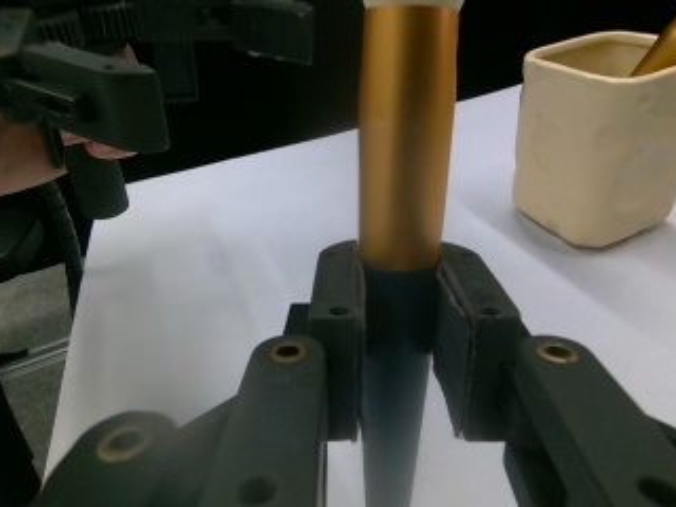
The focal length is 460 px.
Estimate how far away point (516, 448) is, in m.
0.070
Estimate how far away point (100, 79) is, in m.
0.116
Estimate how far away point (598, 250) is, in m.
0.288
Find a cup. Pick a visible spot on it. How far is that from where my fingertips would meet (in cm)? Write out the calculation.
Where the fingertips would meet: at (390, 279), depth: about 11.2 cm
Cup: at (607, 127), depth: about 23.7 cm
Forward = object depth - fingertip depth = 23.7 - 11.2 = 12.5 cm
Right of the fingertips: about 12.2 cm
Down from the fingertips: about -7.1 cm
Distance = sqrt(forward^2 + right^2 + down^2) = sqrt(12.5^2 + 12.2^2 + (-7.1)^2) = 18.9 cm
